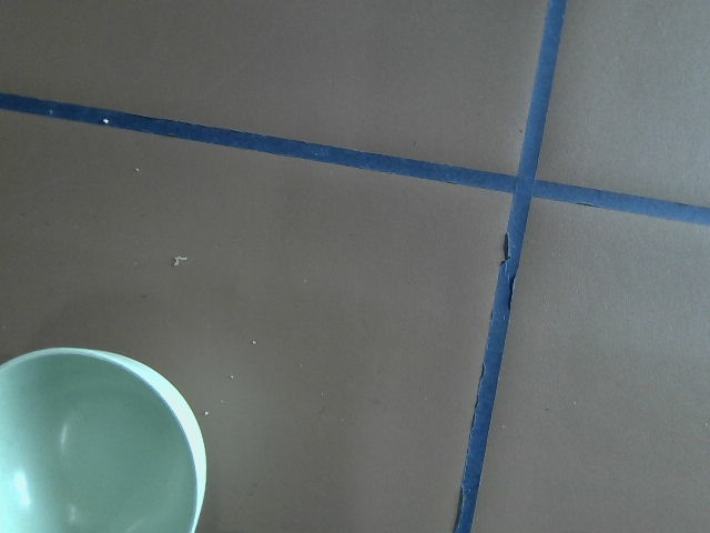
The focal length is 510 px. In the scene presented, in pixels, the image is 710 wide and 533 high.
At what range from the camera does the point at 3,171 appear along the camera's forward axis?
31.4cm

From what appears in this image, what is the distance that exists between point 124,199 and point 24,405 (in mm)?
129

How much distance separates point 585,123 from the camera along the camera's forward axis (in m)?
0.296

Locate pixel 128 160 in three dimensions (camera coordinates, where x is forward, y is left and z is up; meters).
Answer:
(0.310, 0.138, 0.063)

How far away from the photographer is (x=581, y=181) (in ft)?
0.971

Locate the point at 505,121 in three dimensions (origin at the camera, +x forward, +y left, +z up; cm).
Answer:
(29.8, -8.6, 8.3)

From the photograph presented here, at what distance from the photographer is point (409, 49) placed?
301 millimetres

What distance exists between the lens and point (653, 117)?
29.4 cm

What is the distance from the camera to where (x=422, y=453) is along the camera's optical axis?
0.302 meters

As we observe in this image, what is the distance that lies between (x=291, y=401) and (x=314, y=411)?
0.015 m

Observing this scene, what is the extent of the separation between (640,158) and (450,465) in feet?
0.686

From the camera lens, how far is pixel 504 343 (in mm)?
299

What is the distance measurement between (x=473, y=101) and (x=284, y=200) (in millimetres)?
125

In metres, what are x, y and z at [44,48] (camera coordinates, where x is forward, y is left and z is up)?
(0.313, 0.191, 0.133)

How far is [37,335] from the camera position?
31.5 centimetres

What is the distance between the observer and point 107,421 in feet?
0.999

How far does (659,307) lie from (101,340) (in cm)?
33.1

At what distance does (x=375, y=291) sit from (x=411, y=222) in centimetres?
4.6
